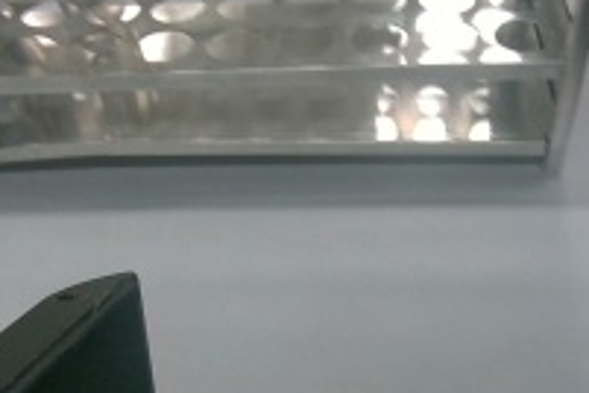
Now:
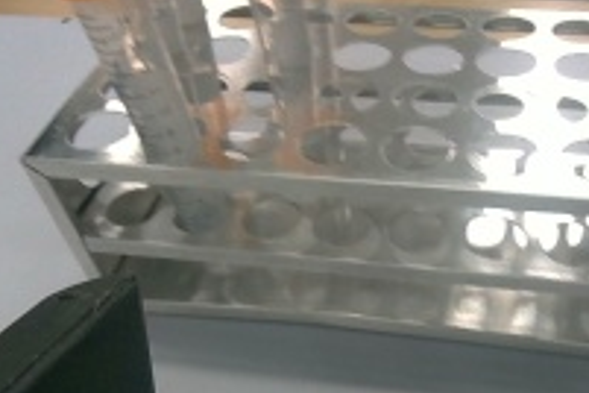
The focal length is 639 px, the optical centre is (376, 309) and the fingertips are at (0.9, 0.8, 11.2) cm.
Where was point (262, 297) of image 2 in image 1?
[71, 130]
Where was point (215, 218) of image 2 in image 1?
[3, 42]
